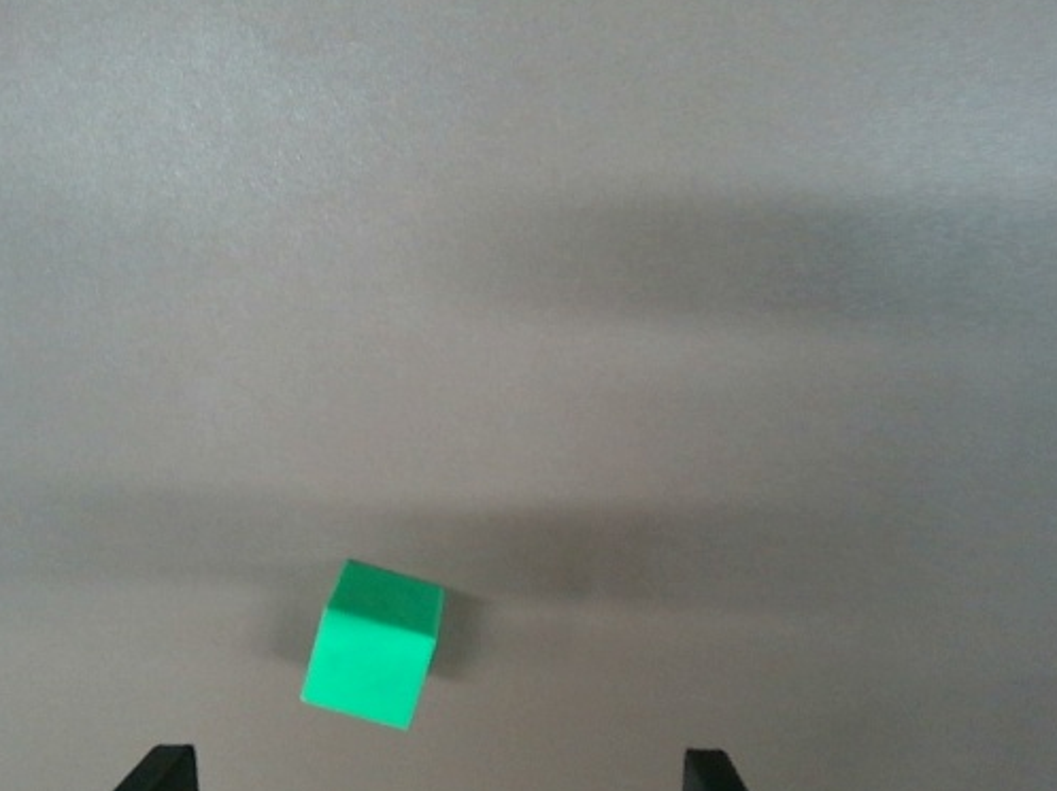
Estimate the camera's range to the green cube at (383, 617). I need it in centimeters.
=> 25 centimeters
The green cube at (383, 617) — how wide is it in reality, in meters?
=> 0.03 meters
